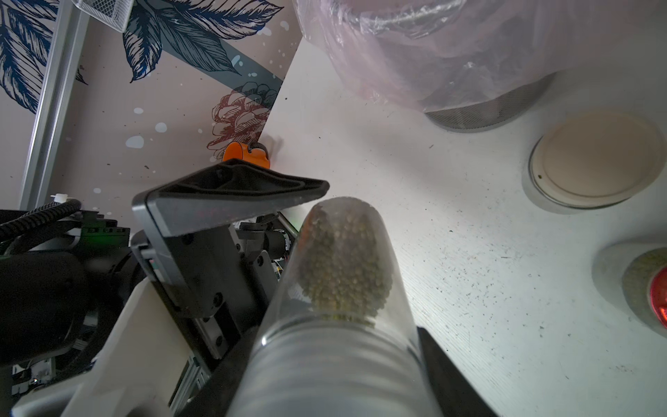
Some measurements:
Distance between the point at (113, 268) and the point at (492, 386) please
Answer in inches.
17.6 inches or so.
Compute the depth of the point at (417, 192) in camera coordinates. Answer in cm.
Around 40.1 centimeters.
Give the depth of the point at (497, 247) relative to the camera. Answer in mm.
Around 332 millimeters.
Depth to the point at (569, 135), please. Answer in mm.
Estimated at 214 millimeters.
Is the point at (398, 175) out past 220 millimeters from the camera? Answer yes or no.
Yes.
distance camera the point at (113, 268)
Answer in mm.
159 millimeters.
